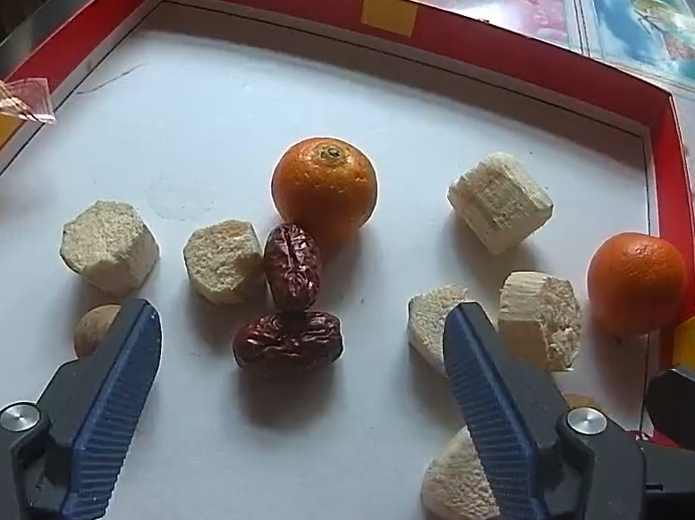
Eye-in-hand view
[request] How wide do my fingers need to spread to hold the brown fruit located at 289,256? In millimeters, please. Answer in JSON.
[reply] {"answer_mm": 16}
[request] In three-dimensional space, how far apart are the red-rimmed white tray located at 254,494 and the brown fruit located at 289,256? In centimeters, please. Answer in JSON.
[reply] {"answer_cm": 6.7}
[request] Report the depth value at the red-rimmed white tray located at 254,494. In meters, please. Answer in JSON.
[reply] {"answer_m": 0.130}
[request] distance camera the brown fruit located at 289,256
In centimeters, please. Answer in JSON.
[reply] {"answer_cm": 15.3}
